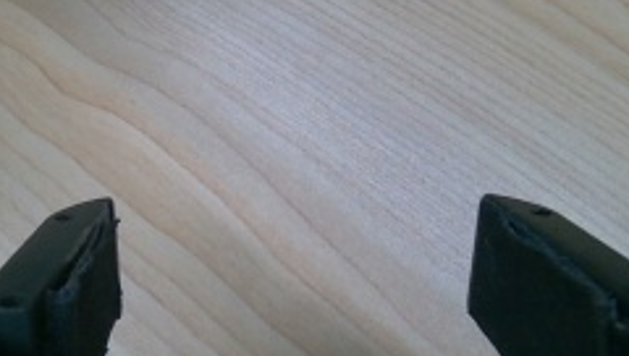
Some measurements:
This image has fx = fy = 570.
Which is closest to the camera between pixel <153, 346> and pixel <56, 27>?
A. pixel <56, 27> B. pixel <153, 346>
B
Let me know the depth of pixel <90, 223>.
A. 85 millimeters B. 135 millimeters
A
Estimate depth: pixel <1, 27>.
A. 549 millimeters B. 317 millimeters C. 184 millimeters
C
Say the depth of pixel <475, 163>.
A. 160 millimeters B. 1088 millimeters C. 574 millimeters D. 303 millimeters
A
